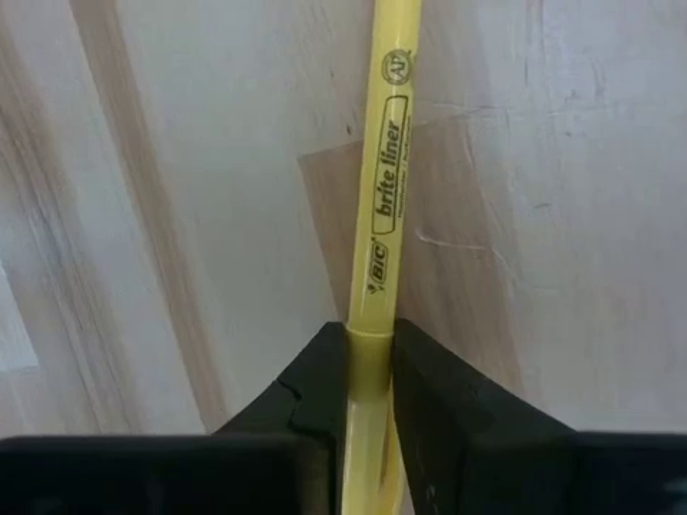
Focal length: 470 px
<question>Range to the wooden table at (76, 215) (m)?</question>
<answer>0.119</answer>
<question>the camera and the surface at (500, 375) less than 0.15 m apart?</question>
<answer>Yes.</answer>
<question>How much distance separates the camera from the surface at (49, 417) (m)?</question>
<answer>0.133</answer>
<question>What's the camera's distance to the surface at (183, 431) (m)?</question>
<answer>0.128</answer>
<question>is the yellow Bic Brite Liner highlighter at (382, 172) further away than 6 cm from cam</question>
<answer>Yes.</answer>
